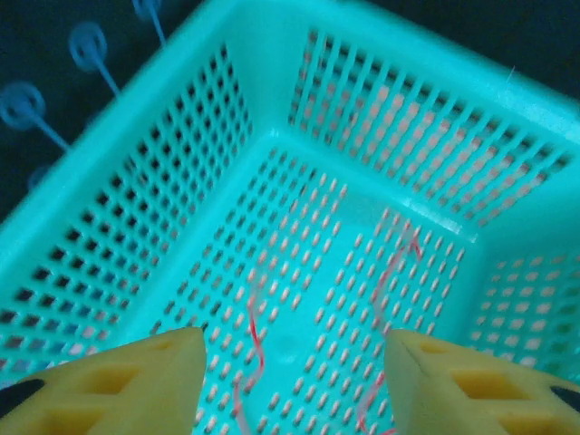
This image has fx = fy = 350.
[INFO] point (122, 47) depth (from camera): 0.164 meters
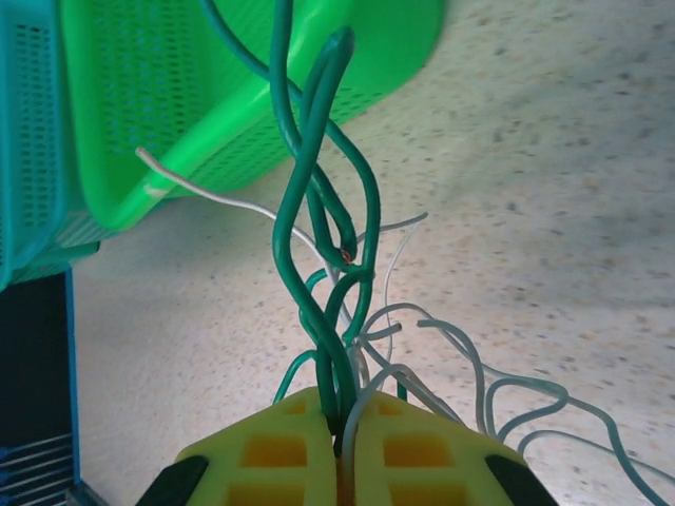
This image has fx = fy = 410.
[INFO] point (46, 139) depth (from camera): 0.486 meters
